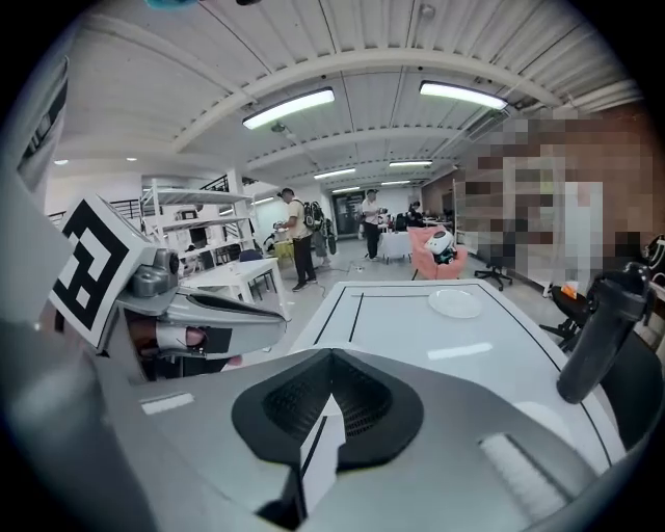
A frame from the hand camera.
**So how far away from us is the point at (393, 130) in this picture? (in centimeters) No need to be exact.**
approx. 238 cm

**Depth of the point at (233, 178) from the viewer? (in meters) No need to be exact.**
approx. 2.83 m

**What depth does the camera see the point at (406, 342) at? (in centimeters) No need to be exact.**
approx. 29 cm

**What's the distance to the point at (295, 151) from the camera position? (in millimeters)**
approx. 2850 mm

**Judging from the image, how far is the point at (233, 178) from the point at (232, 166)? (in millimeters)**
approx. 262 mm

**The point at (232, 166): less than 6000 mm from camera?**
yep

